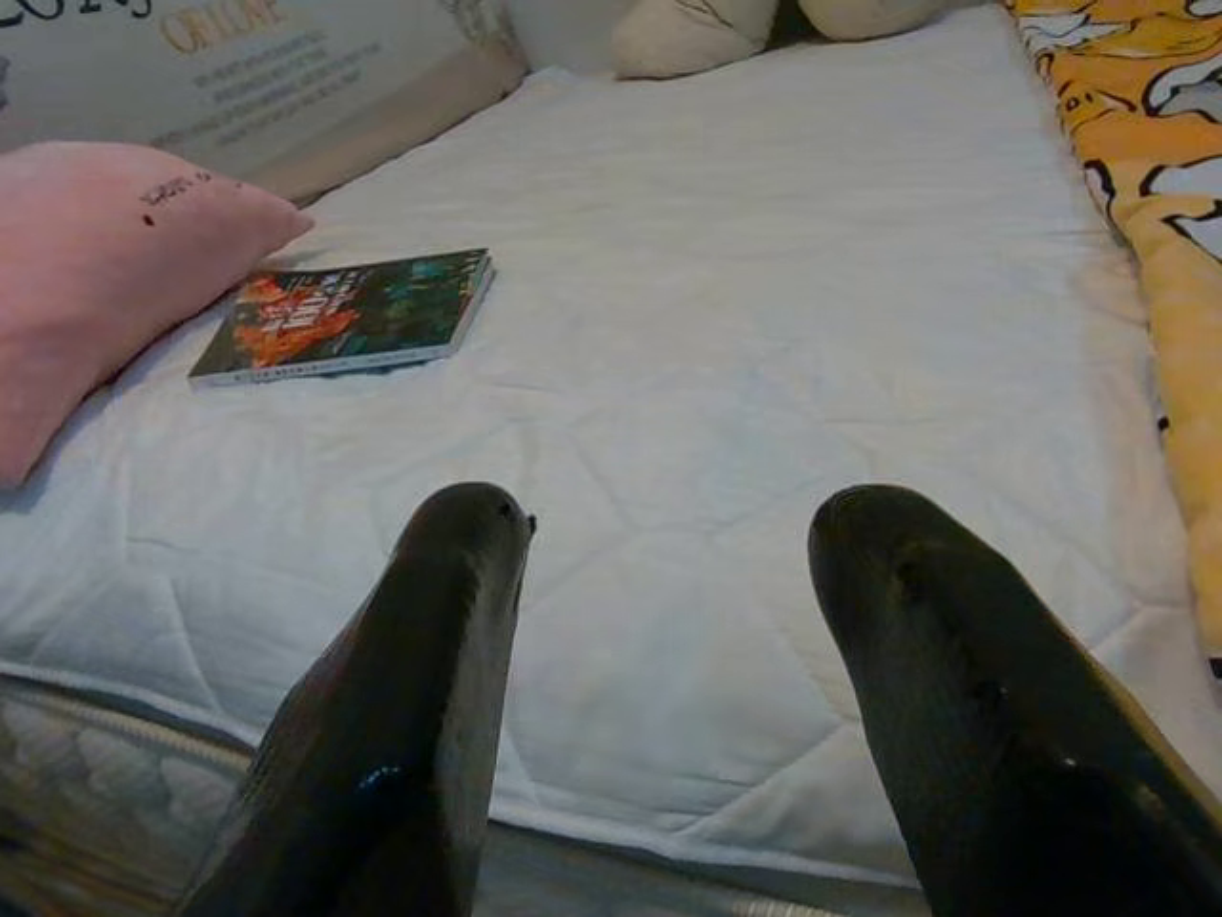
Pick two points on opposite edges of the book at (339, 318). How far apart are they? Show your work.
True span ≈ 19.8 cm
Opposite edges: (215, 331), (476, 304)
Apparent span = √((476 - 215)² + (331 - 304)²) = 262 px
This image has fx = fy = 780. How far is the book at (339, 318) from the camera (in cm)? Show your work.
Depth = focal length · true span / apparent span = 780 · 19.8 / 262 = 58.9 cm
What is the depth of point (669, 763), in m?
0.297
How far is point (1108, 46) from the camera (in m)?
0.728
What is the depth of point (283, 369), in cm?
52.3
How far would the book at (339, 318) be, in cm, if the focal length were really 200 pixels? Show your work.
Depth = focal length · true span / apparent span = 200 · 19.8 / 262 = 15.1 cm
